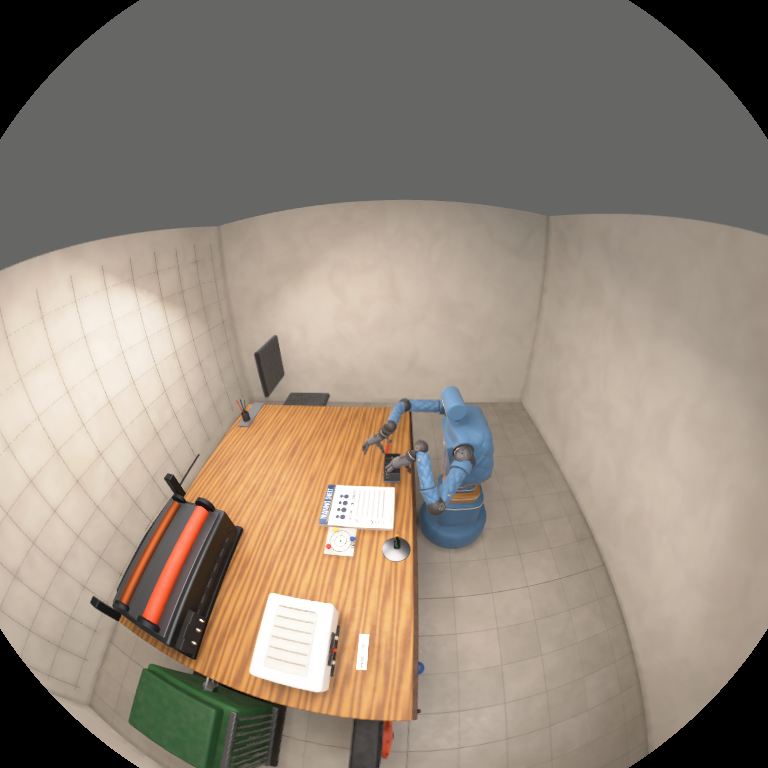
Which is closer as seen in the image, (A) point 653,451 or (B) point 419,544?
(A) point 653,451

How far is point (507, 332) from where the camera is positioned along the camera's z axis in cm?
321.0

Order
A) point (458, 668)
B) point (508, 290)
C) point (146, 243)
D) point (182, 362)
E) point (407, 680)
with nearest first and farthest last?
point (407, 680) < point (458, 668) < point (146, 243) < point (182, 362) < point (508, 290)

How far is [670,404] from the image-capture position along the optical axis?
3.581 feet

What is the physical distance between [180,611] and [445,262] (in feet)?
11.796

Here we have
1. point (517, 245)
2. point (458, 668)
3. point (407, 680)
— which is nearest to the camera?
point (407, 680)

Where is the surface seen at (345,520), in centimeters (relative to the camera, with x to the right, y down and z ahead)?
(-21.6, 76.5, 140.0)

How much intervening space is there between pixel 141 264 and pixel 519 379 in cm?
462.2

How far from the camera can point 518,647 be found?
1073 millimetres

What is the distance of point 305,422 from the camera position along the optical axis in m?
2.255

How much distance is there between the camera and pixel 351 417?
2312 mm

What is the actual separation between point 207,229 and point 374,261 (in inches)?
83.87

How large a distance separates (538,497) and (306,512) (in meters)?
2.142

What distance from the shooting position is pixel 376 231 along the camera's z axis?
2.721m

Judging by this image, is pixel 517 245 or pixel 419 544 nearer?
pixel 419 544

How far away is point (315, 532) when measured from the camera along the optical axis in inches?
53.11

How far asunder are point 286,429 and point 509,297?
9.389ft

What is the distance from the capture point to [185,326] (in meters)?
2.388

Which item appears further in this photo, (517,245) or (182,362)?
(517,245)

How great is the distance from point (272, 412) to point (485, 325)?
2.617 metres

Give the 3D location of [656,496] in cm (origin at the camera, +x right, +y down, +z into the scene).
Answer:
(188.0, 77.6, 110.3)

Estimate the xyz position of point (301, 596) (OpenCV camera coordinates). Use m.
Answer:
(-0.398, 1.025, 1.005)

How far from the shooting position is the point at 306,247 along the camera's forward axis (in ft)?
9.281
